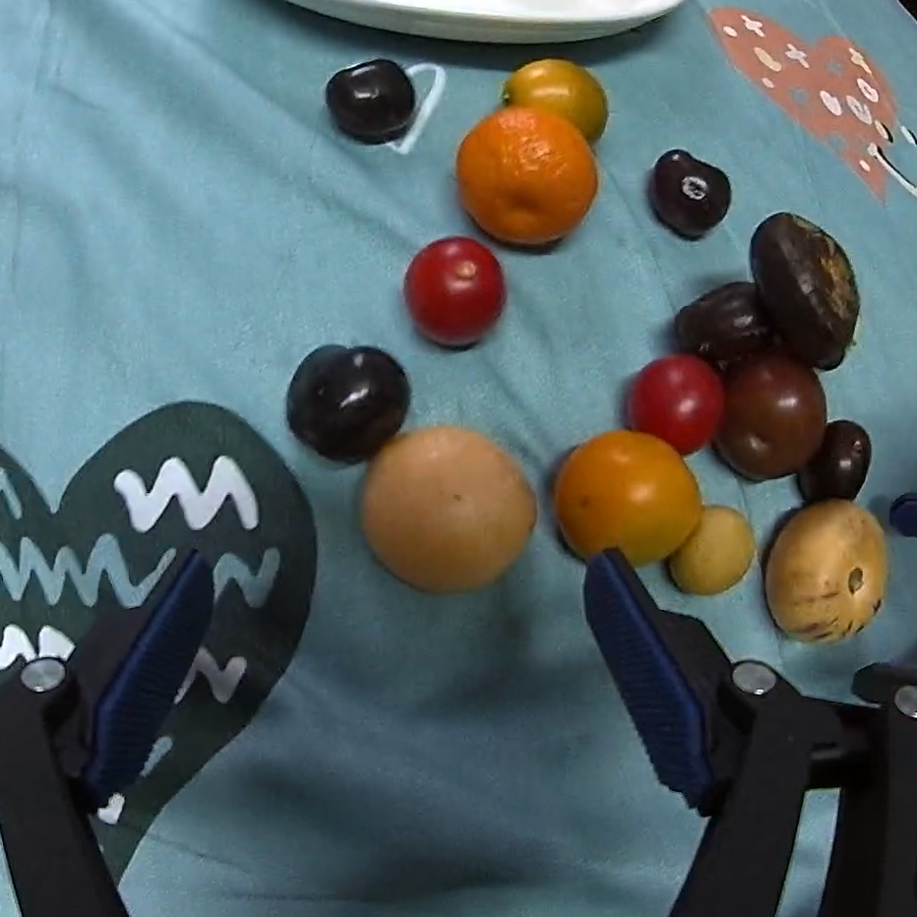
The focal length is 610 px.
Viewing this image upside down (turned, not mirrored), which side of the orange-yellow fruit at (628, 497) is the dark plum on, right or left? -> Right.
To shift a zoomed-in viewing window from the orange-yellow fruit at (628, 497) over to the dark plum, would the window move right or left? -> Left.
